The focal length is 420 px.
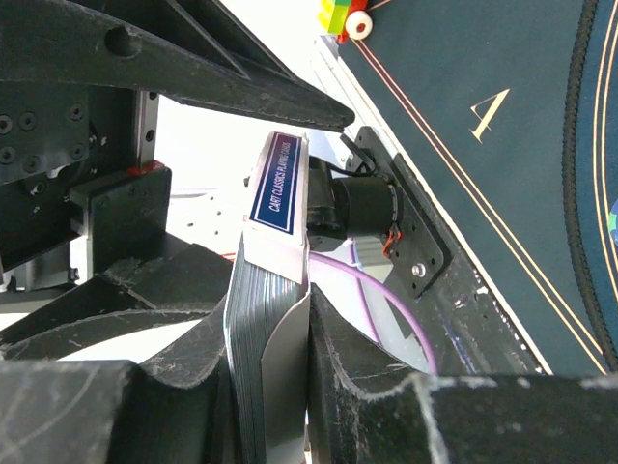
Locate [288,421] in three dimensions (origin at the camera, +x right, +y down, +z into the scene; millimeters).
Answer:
(-5, 45, 98)

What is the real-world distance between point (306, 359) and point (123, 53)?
98 mm

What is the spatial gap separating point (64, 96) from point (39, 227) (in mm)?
60

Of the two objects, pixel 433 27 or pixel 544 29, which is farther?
pixel 433 27

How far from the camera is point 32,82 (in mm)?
122

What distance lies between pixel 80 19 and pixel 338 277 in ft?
1.652

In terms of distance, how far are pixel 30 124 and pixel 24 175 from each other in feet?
0.056

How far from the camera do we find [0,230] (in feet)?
0.486

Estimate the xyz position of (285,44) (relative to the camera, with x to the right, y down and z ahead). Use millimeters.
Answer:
(-36, -272, 611)

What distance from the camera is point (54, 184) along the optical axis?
0.526 ft

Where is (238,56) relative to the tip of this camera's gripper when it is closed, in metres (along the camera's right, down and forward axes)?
(-0.014, -0.093, 0.007)

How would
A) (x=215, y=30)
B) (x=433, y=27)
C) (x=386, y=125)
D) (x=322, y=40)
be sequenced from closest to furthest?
(x=215, y=30) < (x=433, y=27) < (x=386, y=125) < (x=322, y=40)

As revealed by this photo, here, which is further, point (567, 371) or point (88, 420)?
point (567, 371)

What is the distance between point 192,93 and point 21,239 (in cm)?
9.5

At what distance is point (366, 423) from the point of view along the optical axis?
0.048 meters

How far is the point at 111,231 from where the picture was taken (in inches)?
7.21

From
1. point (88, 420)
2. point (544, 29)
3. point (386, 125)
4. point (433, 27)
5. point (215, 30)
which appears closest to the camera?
point (88, 420)

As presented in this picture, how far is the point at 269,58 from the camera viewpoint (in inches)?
6.17

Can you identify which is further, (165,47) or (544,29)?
(544,29)

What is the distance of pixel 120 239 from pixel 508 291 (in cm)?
27.6

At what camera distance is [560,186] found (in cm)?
27.8

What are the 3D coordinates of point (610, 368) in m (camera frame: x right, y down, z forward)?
(0.176, 0.080, 0.253)

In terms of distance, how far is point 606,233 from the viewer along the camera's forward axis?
0.251 m

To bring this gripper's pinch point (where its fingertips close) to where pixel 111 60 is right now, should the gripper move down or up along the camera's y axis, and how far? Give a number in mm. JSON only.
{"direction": "up", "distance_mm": 76}

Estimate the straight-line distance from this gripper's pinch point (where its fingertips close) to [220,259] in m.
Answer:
0.074

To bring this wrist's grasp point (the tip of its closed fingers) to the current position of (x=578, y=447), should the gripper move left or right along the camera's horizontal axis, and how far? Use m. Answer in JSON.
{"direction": "right", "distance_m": 0.031}

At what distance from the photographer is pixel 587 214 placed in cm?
26.1
